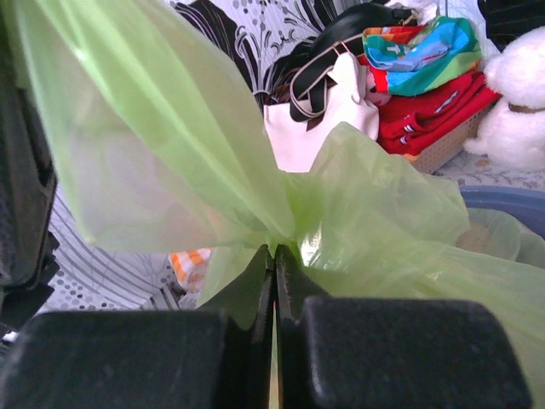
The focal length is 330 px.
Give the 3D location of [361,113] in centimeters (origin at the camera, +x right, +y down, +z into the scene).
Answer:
(14.7, -16.0, 55.3)

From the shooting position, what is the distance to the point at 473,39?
0.598 metres

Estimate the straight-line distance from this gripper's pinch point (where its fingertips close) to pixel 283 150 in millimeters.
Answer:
588

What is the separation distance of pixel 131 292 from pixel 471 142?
767 mm

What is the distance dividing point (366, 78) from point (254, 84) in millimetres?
258

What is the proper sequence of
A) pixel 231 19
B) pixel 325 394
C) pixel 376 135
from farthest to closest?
1. pixel 231 19
2. pixel 376 135
3. pixel 325 394

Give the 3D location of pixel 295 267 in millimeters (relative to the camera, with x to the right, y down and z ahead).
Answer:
(7, 19, 111)

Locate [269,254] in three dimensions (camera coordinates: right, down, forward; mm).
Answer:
(-2, 17, 127)

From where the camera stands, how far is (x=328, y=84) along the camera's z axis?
2.168 feet

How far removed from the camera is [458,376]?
0.030m

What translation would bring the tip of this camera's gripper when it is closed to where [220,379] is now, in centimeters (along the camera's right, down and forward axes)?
(-0.6, 0.0, -11.5)

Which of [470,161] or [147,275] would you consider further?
[147,275]

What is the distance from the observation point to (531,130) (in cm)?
49.1

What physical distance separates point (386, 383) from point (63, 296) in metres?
0.809

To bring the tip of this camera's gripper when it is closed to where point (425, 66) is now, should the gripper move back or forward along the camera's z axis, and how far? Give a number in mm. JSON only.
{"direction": "forward", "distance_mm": 426}

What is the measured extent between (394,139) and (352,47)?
20.7 cm

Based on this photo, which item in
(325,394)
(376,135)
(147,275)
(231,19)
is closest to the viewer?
(325,394)

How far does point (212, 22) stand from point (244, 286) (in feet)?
2.249

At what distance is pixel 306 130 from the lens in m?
0.700

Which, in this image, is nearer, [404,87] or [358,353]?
[358,353]

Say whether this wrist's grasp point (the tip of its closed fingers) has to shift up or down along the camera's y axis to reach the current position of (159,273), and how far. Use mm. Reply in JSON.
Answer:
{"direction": "down", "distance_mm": 135}

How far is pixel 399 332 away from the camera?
0.033 meters

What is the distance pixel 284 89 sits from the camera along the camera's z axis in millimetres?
744

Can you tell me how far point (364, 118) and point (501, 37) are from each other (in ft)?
0.795

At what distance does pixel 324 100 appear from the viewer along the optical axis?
67.6cm

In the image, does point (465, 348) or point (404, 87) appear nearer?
point (465, 348)

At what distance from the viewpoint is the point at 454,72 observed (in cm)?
57.9
